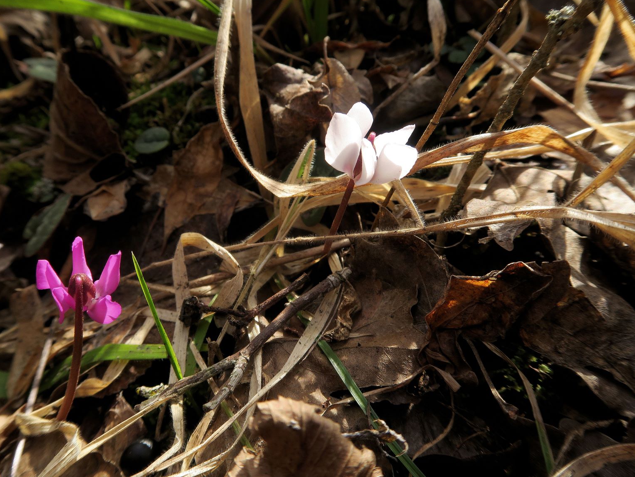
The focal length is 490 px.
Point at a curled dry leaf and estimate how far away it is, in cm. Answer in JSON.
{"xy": [480, 312], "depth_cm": 10.8}
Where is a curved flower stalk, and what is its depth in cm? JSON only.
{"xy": [81, 303], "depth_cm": 10.4}
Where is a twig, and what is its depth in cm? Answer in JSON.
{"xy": [249, 347], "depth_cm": 11.4}
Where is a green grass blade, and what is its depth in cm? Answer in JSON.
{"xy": [358, 393], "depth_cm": 10.6}
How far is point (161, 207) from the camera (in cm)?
16.9
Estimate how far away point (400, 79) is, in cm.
16.7
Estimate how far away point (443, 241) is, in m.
0.12
